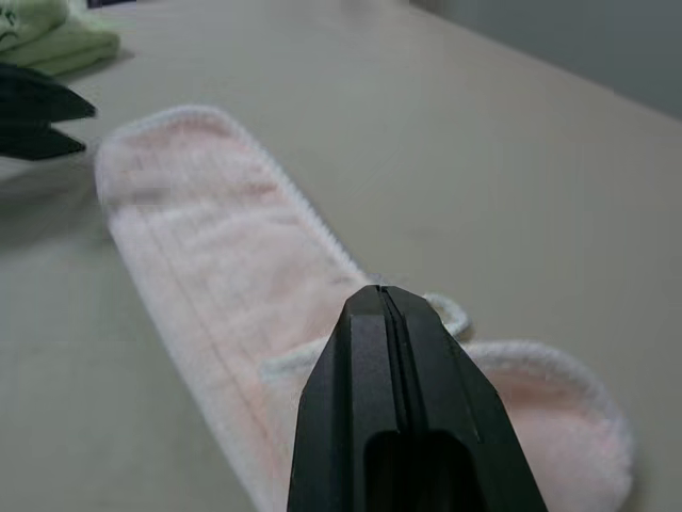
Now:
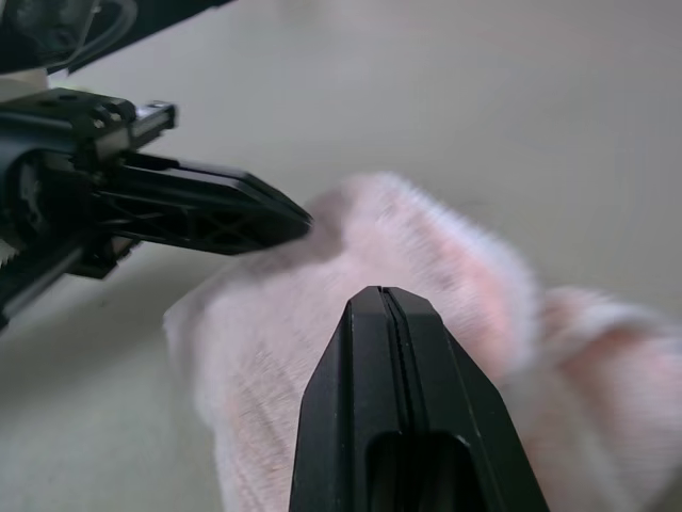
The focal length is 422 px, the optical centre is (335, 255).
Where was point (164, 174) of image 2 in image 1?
moved
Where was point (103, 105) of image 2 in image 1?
moved
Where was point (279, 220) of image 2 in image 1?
moved
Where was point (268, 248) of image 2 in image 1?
moved
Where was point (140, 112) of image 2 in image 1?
moved
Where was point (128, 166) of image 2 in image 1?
moved
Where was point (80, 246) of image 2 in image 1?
moved
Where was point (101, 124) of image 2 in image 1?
moved
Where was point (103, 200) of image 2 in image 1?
moved
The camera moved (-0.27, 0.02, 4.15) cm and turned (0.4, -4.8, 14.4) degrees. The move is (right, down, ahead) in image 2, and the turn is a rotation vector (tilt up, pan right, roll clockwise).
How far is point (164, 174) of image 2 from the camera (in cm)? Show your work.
Same point in image 1: it moved, so can't triangulate
Depth ≈ 15.3 cm
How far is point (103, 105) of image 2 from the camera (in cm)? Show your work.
Same point in image 1: it moved, so can't triangulate
Depth ≈ 15.1 cm
